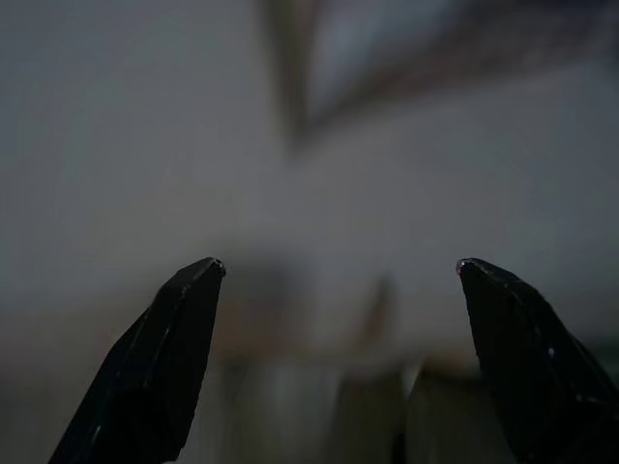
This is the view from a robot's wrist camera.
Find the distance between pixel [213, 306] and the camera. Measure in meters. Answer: Its depth is about 0.102 meters.
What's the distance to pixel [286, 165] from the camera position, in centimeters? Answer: Maybe 17.8 centimeters.
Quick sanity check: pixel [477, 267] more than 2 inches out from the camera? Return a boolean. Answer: true
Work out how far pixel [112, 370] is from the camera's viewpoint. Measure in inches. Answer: Estimated at 2.7 inches.
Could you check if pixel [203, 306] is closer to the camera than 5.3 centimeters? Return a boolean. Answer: false
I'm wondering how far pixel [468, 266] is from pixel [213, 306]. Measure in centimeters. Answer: The distance is about 6.8 centimeters.
